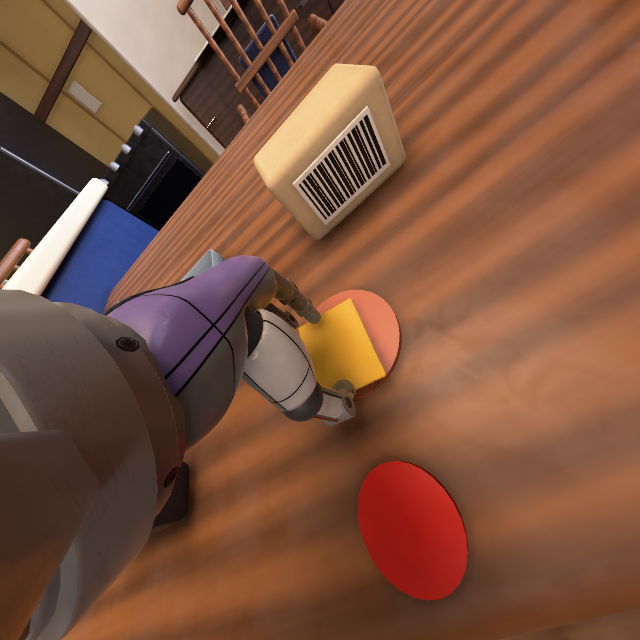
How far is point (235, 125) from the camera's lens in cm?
194.4

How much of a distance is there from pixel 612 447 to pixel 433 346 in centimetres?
8.8

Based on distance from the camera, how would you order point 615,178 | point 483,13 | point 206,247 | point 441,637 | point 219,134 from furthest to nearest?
point 219,134, point 206,247, point 483,13, point 615,178, point 441,637

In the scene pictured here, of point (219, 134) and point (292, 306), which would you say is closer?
point (292, 306)

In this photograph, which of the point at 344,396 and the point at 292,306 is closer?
the point at 344,396

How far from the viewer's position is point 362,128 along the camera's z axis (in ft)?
0.666

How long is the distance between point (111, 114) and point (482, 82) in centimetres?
347.9

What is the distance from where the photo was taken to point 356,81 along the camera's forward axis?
0.187 m

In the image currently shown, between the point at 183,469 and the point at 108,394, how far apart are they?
0.280m

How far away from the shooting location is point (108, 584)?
39 mm

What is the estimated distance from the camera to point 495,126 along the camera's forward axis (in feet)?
0.661

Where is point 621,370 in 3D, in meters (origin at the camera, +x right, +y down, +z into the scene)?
(0.146, 0.024, 0.111)

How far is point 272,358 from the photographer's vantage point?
0.089m

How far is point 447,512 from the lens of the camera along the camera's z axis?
0.403 ft

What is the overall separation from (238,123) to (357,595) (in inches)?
104.92

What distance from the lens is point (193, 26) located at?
5.768 feet

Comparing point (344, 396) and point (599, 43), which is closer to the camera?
point (344, 396)

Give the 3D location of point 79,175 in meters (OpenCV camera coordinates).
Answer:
(-2.118, -1.273, 2.020)

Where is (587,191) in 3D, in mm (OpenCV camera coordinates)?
(170, -82, 145)

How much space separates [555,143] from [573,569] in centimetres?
25.4

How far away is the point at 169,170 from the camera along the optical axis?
80.93 inches

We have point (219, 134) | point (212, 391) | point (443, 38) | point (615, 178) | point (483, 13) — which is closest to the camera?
point (212, 391)

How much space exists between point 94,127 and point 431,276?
3.639 m
